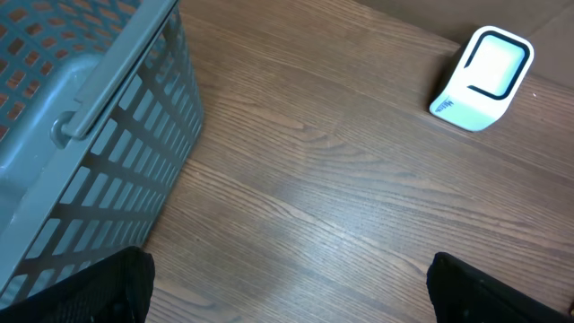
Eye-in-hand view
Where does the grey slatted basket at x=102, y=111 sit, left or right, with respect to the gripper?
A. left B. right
A
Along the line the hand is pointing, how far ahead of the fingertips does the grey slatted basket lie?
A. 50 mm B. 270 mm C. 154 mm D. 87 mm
D
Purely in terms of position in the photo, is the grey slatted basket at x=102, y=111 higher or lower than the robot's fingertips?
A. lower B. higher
B
